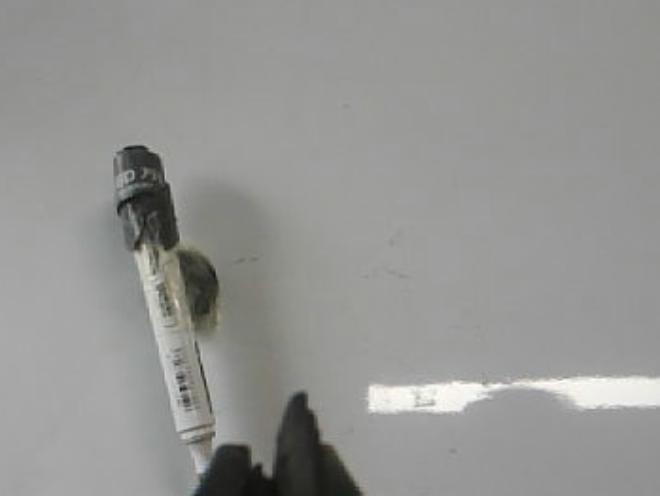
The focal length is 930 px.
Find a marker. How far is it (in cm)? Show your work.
Pixel: (140, 190)
Endpoints: (133, 145), (195, 469)
Size in the image = sqrt((195 - 133)^2 + (469 - 145)^2) = 330 px
Real size: about 12.7 cm
Distance from the camera = focal length * real size / size in the image = 930 * 12.7 / 330 = 35.8 cm
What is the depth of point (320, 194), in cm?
38.2
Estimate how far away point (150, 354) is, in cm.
37.1
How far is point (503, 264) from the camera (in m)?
0.373
